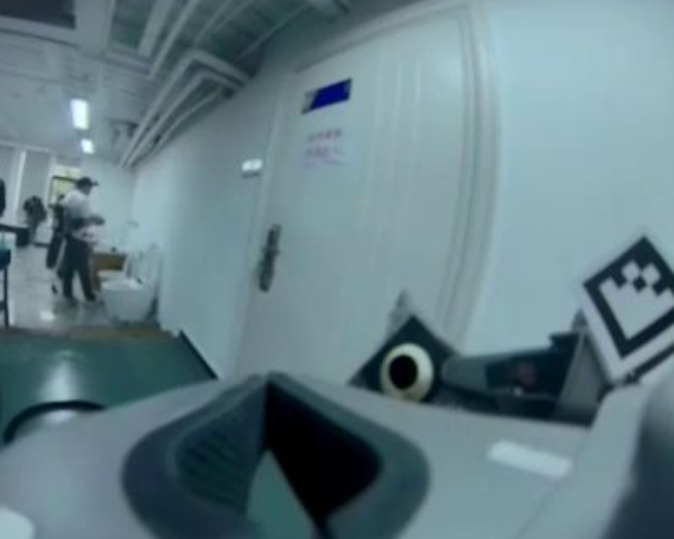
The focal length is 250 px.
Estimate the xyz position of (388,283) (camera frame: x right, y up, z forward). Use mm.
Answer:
(170, -48, 863)

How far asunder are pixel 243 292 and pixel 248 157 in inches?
33.54

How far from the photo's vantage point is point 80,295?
2310 mm

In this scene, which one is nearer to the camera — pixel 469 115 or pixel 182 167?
pixel 469 115

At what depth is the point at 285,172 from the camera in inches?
46.70

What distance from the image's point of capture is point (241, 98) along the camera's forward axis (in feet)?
5.119

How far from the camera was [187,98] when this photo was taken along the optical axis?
1911 millimetres

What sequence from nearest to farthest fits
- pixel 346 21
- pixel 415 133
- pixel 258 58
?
pixel 415 133, pixel 346 21, pixel 258 58

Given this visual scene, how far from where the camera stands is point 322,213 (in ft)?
3.401

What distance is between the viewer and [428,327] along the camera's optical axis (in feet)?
0.895

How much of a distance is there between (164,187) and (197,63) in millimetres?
1933

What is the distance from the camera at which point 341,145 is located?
0.988 meters

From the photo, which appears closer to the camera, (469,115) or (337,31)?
(469,115)

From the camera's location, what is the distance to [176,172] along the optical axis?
242.1 cm

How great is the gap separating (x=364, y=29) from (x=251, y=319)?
1.540 metres

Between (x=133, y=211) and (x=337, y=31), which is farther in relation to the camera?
(x=133, y=211)

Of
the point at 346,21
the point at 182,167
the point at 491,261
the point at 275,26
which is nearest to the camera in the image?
the point at 491,261

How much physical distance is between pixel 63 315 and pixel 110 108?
2.898 meters

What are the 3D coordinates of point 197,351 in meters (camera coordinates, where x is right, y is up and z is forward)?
(-1.039, -0.660, 1.715)

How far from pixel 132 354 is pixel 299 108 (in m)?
2.024

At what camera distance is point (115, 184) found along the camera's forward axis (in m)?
3.339

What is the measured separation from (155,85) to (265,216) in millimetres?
2362

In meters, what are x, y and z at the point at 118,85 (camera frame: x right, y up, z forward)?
(-2.305, 2.108, 1.705)
